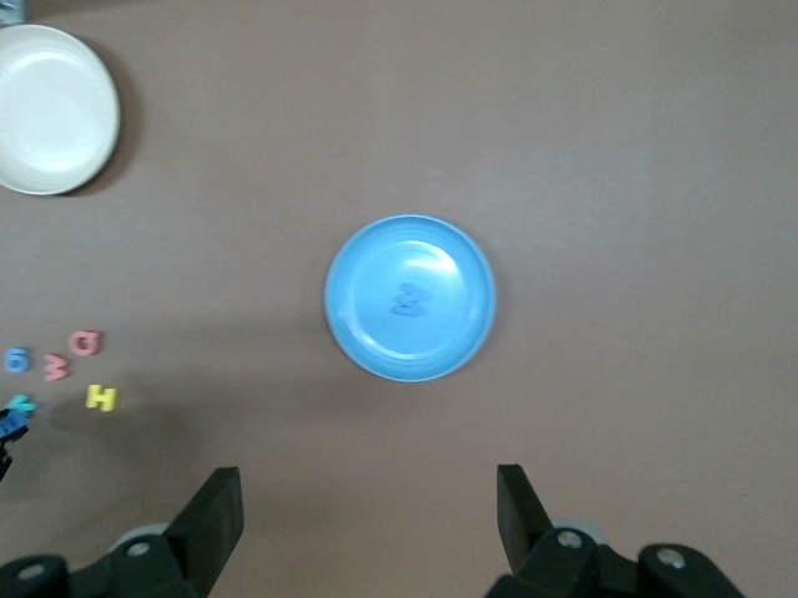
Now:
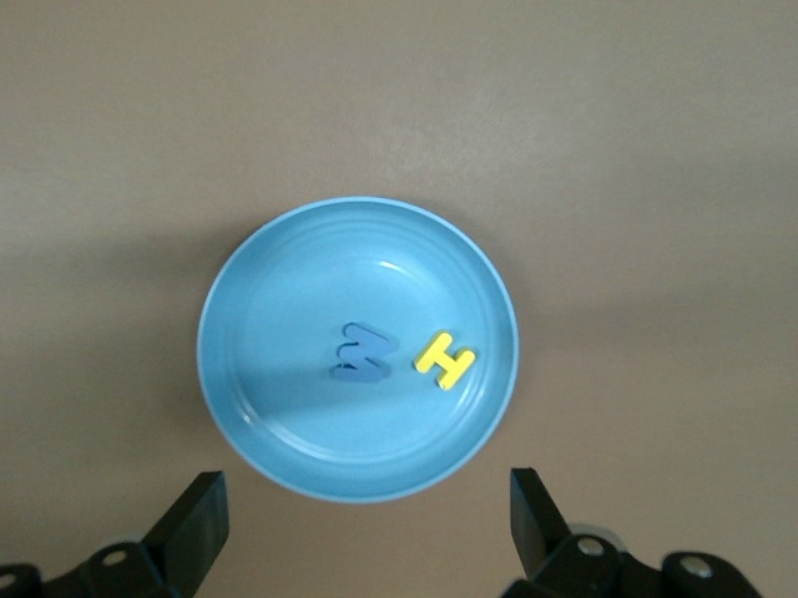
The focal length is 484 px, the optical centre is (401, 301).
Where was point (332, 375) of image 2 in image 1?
[393, 310]
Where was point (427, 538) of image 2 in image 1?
[434, 420]
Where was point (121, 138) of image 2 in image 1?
[307, 178]
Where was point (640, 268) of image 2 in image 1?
[571, 272]
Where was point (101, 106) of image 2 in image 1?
[301, 162]
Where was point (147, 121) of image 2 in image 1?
[321, 171]
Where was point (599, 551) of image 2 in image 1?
on the gripper
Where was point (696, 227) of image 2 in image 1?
[605, 253]
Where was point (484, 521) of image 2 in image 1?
[469, 414]
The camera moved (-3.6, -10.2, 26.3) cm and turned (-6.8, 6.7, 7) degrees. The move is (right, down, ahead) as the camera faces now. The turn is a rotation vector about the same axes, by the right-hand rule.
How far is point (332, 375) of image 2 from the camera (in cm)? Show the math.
In image 1: (393, 310)
Lens distortion: small
With the camera's turn undone = (393, 310) rotated by (6.8, -6.7, -7) degrees = (334, 257)
Shift in y = 257 - 375 = -118 px
Pixels from centre = 257 - 301 = -44 px
Depth = (focal length * move down - pixels from centre * move ahead) / shift = (484 * (-10.2) - (-44) * 26.3) / (-118) = (-4936.8 - (-1157.2)) / (-118) = -3779.6 / (-118) = 32.0 cm
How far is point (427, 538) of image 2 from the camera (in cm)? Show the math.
In image 1: (434, 420)
Lens distortion: small
With the camera's turn undone = (434, 420) rotated by (6.8, -6.7, -7) degrees = (388, 359)
Shift in y = 359 - 538 = -179 px
Pixels from centre = 359 - 301 = 58 px
Depth = (focal length * move down - pixels from centre * move ahead) / shift = (484 * (-10.2) - 58 * 26.3) / (-179) = (-4936.8 - 1525.4) / (-179) = -6462.2 / (-179) = 36.1 cm
